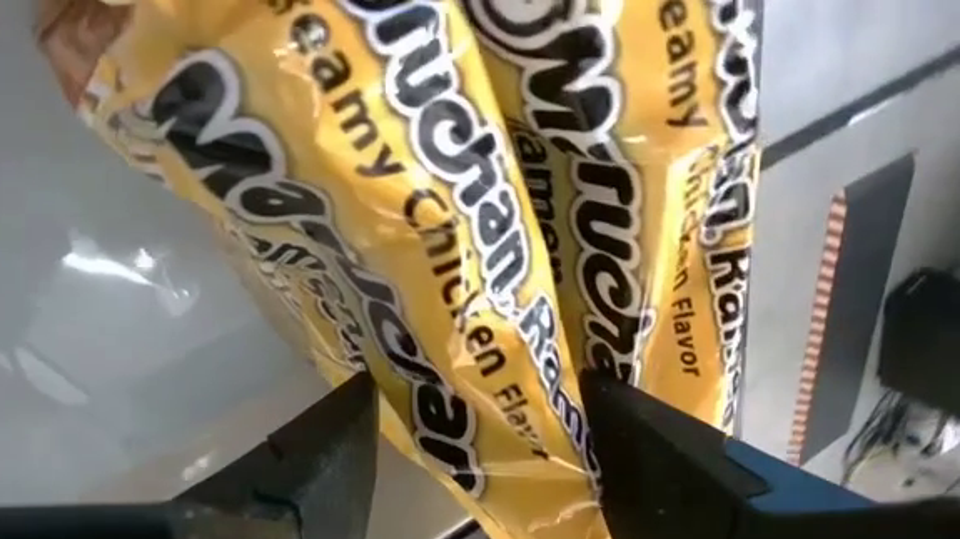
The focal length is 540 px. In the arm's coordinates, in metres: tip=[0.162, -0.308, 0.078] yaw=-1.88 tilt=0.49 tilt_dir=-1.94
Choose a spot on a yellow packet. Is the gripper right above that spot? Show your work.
Yellow packet: pixel (443, 357)
Going straight down, the gripper lands at: (489, 392)
Gap right in the image ≈ -0.021 m
Gap up in the image ≈ 0.022 m
Image right, in the arm's axes = (cos(yaw), sin(yaw)) = (cos(-1.88), sin(-1.88)) = (-0.304, -0.953)
Image up, in the arm's axes = (-sin(yaw), cos(yaw)) = (0.953, -0.304)
Move = gap right * image right + gap up * image up = -0.021 * (-0.304, -0.953) + 0.022 * (0.953, -0.304) = (0.027, 0.013) m
Goal = tip + move = (0.162, -0.308) + (0.027, 0.013) = (0.189, -0.295) m
Distance to move = sqrt(0.027^2 + 0.013^2) = 0.030 m
Lined up (within 0.02 m)? 0.030 >= 0.02, so no
